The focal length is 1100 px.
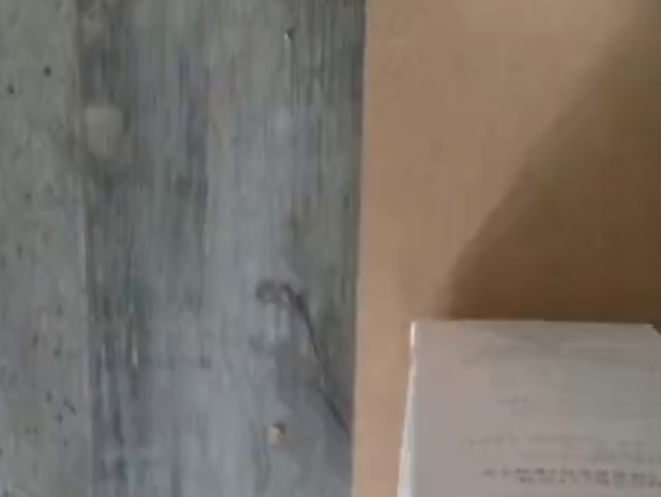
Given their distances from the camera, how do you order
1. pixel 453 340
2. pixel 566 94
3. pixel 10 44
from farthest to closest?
pixel 10 44
pixel 566 94
pixel 453 340

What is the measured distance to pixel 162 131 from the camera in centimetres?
36.8

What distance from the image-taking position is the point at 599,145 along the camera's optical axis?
29.6cm

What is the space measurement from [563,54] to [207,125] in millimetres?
128

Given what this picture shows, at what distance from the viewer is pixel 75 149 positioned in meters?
0.369

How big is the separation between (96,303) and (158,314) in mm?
21

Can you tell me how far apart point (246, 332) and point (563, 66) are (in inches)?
5.79

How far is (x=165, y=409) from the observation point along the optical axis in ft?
1.258

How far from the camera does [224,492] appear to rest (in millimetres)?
389

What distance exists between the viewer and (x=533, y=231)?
300mm

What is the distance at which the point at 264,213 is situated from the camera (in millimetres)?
373

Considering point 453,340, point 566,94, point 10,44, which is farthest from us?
point 10,44

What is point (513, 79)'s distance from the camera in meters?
0.294

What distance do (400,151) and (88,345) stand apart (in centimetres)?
14.2

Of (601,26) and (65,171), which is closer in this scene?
(601,26)

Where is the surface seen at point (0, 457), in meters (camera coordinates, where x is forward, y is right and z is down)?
(0.386, -0.113, 0.072)

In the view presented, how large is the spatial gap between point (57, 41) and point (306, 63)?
0.080 meters

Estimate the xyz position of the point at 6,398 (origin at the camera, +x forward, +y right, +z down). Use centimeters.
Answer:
(38.3, -11.0, 5.1)

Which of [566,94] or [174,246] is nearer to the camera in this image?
[566,94]

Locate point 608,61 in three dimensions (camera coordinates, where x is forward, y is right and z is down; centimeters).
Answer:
(29.2, 7.4, -5.0)

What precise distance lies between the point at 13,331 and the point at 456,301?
161 mm

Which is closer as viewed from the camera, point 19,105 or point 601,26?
point 601,26

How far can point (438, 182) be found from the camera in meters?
0.299
